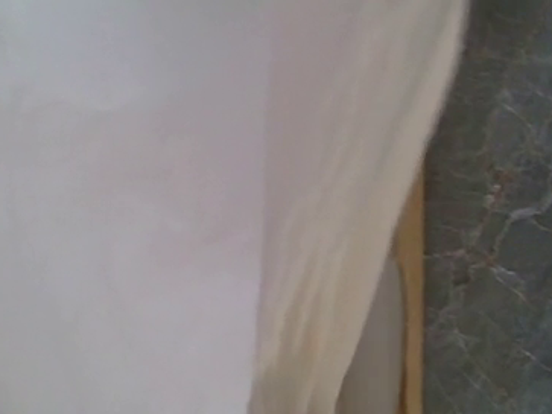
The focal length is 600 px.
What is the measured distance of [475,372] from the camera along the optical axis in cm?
16.3

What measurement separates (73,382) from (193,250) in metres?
0.064

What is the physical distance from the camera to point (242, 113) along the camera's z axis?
16.0cm

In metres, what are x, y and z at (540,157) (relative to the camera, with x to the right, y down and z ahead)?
(0.069, -0.013, 0.156)

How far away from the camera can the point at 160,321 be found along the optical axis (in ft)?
0.568

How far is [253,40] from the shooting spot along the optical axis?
0.524ft

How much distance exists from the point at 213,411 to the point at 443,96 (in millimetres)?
109

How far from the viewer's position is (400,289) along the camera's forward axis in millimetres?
165

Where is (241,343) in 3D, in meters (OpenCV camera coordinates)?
(-0.010, 0.038, 0.162)

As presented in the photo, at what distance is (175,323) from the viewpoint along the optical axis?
17.1 cm

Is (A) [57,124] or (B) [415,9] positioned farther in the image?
(A) [57,124]

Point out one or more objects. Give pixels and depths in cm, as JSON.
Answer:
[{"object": "napkin", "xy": [166, 195], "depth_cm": 17.1}]

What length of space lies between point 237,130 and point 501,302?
0.085 meters

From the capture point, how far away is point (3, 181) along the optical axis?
0.643 ft

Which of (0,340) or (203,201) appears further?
(0,340)

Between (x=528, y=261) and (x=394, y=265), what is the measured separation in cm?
3.5

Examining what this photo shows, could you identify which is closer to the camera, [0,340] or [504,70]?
[504,70]

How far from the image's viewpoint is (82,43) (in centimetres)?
17.3
